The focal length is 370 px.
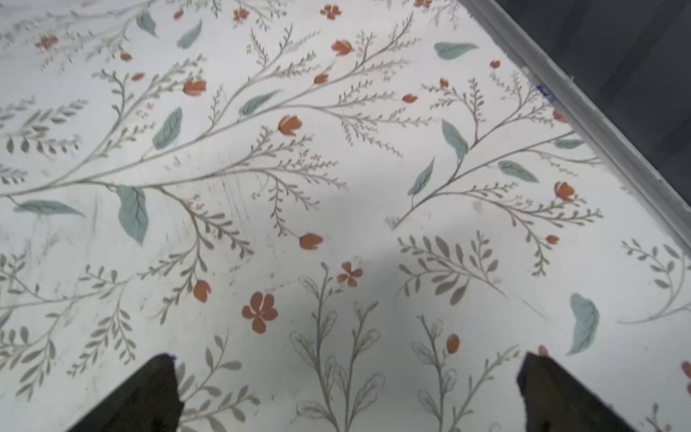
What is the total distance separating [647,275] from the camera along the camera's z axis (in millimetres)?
203

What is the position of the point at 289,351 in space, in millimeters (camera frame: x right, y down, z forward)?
(-27, 59, 184)

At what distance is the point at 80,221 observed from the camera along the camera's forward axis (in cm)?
21.1

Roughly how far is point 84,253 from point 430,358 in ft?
0.612

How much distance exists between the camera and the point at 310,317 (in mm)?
191

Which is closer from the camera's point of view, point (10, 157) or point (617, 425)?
point (617, 425)

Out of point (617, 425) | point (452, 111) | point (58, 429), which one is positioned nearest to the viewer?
point (617, 425)

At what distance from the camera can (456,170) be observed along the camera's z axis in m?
0.227

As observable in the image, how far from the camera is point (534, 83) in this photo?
26.4 cm

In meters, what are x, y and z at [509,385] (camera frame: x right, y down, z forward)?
(0.076, 0.072, 0.178)

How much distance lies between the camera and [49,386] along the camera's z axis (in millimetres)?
178

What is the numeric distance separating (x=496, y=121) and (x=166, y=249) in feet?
0.721

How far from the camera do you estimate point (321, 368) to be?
181 mm

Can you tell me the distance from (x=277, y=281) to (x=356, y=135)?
0.324 ft

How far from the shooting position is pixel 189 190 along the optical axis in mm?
220

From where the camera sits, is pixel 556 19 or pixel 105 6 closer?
pixel 556 19

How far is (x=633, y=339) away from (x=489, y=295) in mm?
72

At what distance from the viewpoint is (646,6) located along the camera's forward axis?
0.200 metres

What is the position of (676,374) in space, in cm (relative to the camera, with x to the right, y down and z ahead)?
(15.9, 7.0, 18.3)

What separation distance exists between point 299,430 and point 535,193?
0.576 feet

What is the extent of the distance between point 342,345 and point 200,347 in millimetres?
68

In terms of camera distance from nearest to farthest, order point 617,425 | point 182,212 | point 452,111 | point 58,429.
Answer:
1. point 617,425
2. point 58,429
3. point 182,212
4. point 452,111

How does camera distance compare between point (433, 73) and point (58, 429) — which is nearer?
point (58, 429)
